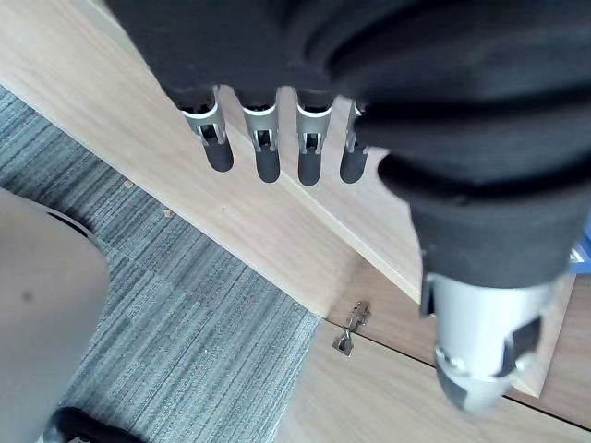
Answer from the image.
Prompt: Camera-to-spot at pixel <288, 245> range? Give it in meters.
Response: 0.595 m

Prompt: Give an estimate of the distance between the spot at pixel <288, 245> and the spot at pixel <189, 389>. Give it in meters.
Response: 0.349 m

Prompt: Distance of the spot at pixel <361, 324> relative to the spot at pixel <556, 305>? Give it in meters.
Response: 0.307 m

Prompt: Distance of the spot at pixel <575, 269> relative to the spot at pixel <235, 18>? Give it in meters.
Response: 0.379 m

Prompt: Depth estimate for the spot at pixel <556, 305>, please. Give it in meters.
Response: 0.272 m

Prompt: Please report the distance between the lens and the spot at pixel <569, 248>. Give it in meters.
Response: 0.046 m

